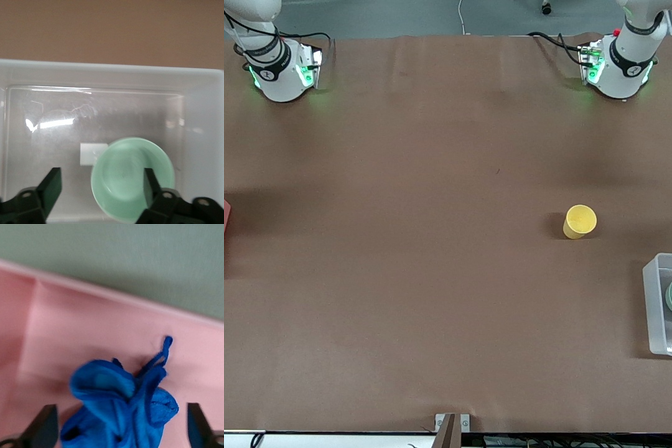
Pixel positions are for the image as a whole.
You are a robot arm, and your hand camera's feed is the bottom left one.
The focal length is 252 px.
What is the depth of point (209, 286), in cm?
23.3
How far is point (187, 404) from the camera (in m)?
0.148
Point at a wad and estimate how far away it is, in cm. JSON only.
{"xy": [119, 414], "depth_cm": 20.1}
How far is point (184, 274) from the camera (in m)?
0.231
